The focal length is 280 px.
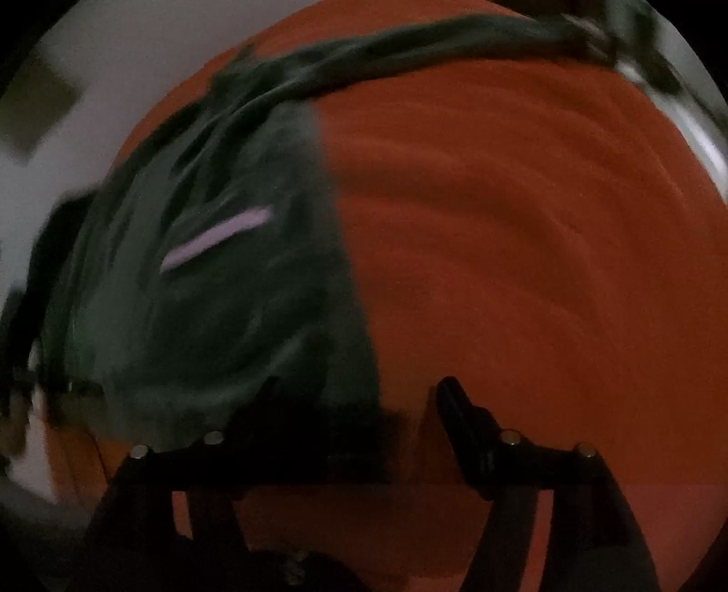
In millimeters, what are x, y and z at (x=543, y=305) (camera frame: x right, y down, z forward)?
(84, -1, 111)

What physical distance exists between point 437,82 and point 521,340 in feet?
0.774

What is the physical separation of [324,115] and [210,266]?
0.171 m

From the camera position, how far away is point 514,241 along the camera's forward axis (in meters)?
0.126

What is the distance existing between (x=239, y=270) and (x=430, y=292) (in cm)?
12.4

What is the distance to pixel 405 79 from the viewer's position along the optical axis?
0.671 ft

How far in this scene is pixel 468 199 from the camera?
0.463 ft

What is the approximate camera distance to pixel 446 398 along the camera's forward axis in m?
0.102

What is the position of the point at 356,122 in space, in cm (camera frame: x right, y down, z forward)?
(-0.6, -15.4, 19.8)

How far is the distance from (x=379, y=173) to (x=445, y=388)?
0.445ft

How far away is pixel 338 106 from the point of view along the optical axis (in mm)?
216

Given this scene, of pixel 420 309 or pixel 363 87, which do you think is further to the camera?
pixel 363 87

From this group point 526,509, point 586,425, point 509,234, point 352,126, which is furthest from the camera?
point 352,126

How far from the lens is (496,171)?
0.448 ft

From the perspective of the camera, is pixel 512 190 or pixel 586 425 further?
pixel 512 190

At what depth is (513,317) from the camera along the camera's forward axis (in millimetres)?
115

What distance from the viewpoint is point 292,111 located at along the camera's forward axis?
23.5 centimetres

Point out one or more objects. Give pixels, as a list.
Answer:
- pale floor [114, 68]
- pale lilac strip [219, 237]
- garment [205, 319]
